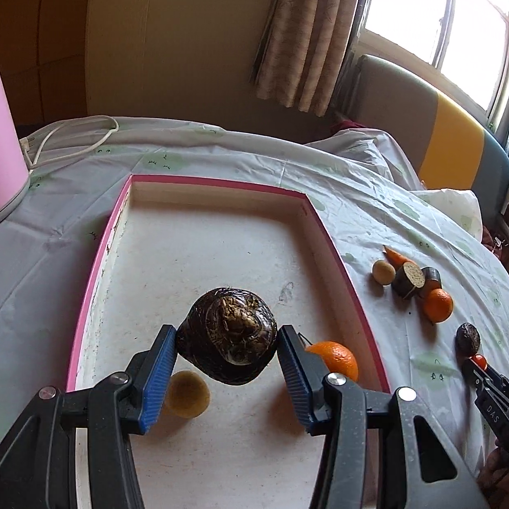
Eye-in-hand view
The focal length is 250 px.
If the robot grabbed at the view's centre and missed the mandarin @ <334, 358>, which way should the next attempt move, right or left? right
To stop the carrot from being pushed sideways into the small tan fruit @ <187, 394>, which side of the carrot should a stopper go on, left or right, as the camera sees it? left
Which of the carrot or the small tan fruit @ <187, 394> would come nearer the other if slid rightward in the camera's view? the small tan fruit
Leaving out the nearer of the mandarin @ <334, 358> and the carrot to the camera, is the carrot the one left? yes
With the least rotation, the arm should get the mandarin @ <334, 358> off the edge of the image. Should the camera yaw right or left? left
